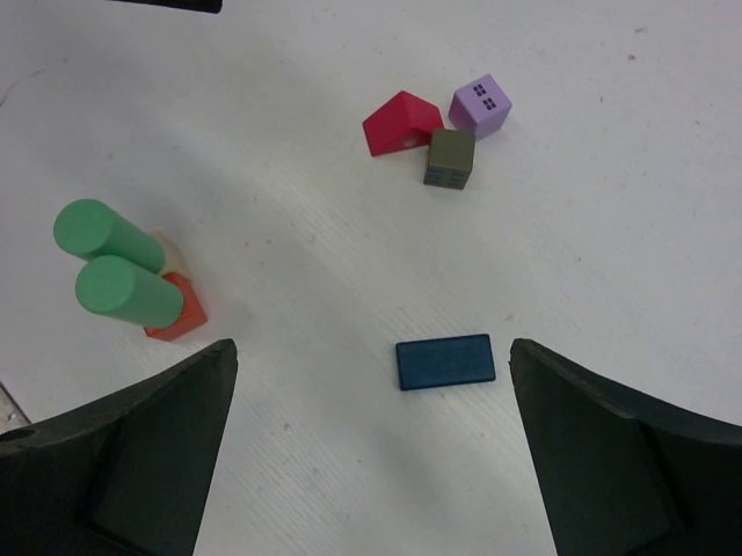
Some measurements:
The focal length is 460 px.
(1) Would pushing the red block near 190,311 away from the flat blue block near 446,363 send it rightward in this image?
Solution: no
(2) Scanning the image column by column from right to left, which do you reach first, the flat blue block near 446,363 or the red block near 190,311?
Solution: the flat blue block
